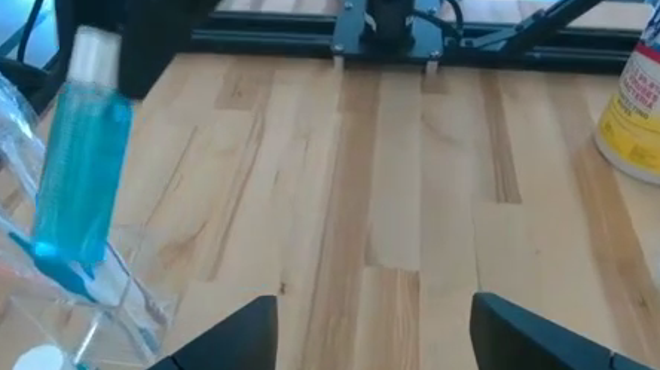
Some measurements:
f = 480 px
Prompt: Tell which is farther away: the bottle @ [89, 131] or the white cap @ [43, 369]. Answer in a sentence.
Response: Between the white cap @ [43, 369] and the bottle @ [89, 131], the one that lies farther from the camera is the white cap.

Prompt: How far do you reckon the white cap @ [43, 369] is from the bottle @ [89, 131]? Round it. Answer in a sentence.
Response: The real-world distance between the white cap @ [43, 369] and the bottle @ [89, 131] is approximately 12 centimeters.

Prompt: Sanity check: how long is the bottle @ [89, 131] really? Round it. Answer in a sentence.
Response: Along its longest axis, the bottle @ [89, 131] measures 9 centimeters.

